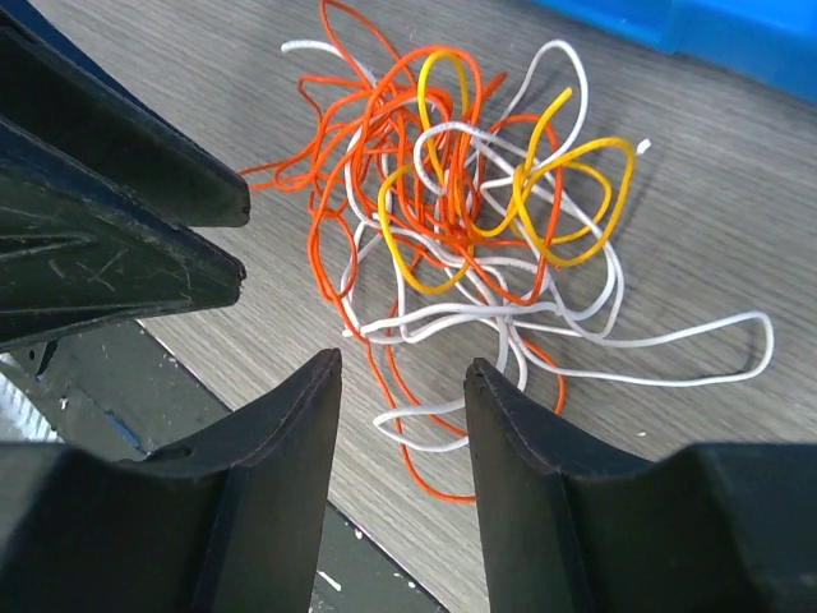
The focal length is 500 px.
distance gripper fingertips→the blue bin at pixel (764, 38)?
approximately 11.9 centimetres

